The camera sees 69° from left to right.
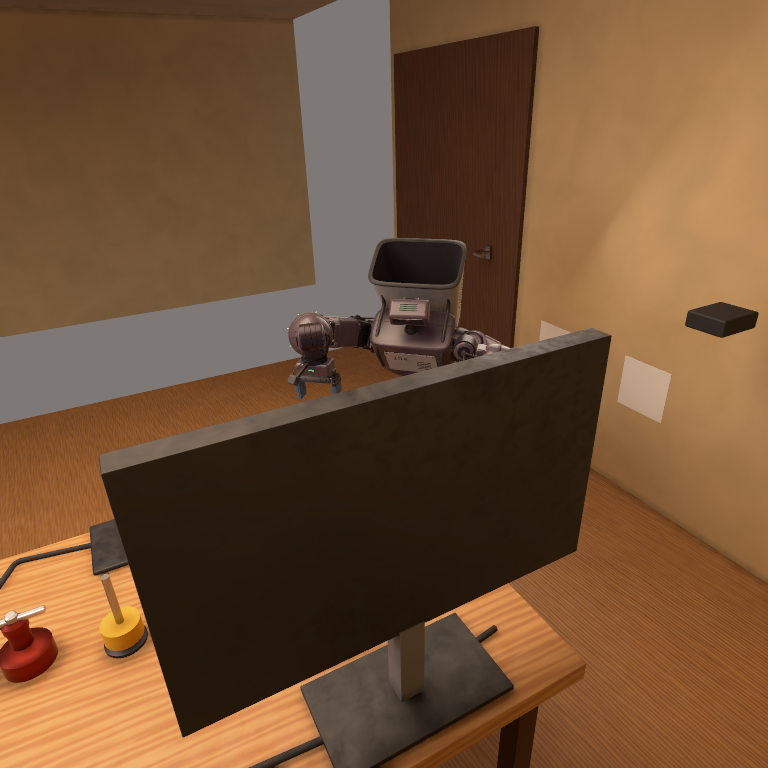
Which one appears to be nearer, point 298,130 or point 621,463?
point 621,463

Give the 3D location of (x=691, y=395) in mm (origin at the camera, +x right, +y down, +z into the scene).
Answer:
(1371, 51, 2470)

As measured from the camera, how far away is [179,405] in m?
3.963

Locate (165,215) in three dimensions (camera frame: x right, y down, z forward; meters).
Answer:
(-2.203, -1.699, 5.587)

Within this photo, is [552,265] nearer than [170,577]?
No

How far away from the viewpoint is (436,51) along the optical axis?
345.9cm

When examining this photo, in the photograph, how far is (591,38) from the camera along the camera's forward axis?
2501mm

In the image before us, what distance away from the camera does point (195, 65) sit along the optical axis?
521.8cm

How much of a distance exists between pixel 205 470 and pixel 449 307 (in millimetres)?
1454

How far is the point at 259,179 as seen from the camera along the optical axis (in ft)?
19.285

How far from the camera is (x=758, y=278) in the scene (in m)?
2.103

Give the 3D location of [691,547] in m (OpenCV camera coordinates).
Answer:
(1.420, 0.755, 2.559)

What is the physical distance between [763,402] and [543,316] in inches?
49.18

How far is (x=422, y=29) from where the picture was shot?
3.581m

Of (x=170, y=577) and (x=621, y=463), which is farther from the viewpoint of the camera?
(x=621, y=463)

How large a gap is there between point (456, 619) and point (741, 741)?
1.224m

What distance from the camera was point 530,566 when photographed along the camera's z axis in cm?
118.3

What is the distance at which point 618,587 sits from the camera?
2.361 metres

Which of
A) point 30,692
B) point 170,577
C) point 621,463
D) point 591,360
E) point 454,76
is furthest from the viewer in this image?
point 454,76

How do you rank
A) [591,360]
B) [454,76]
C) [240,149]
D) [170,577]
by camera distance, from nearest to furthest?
[170,577] < [591,360] < [454,76] < [240,149]

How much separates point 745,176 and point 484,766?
224.7 cm

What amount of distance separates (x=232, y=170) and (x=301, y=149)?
786 millimetres

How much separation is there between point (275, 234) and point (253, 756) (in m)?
5.721
